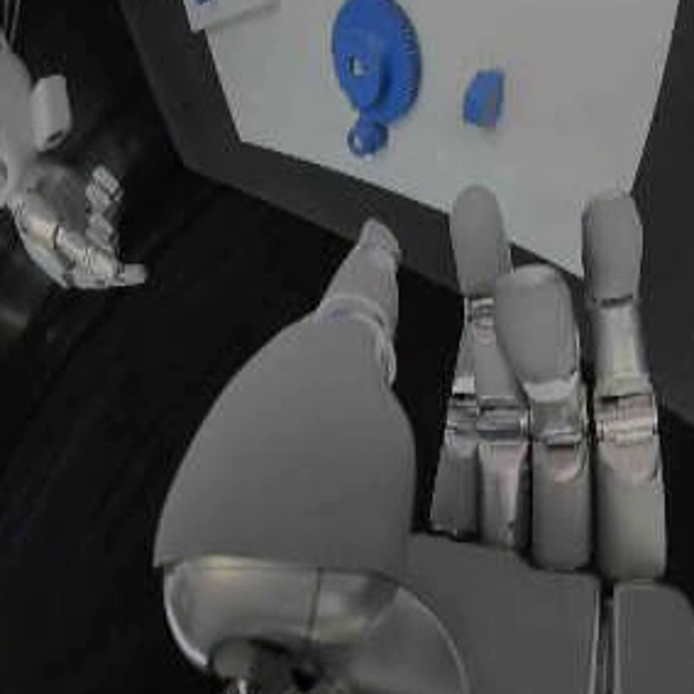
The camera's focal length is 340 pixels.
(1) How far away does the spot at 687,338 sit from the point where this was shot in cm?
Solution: 11.6
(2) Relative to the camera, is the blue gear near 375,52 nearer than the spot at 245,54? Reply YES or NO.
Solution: YES.
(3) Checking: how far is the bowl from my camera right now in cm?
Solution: Bowl not visible.
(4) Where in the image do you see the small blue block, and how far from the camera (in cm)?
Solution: 485,98, 11.7 centimeters
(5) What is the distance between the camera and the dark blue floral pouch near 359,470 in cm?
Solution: No dark blue floral pouch in this image.
